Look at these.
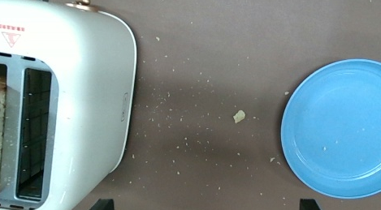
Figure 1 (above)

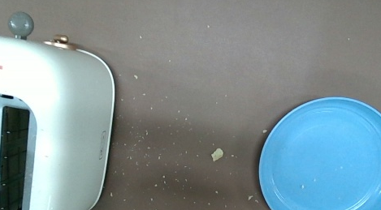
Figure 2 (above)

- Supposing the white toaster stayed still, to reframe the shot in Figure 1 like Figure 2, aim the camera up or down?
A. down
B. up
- B.
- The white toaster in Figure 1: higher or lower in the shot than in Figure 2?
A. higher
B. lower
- A.
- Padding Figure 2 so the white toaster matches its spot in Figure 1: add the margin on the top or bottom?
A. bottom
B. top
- A.
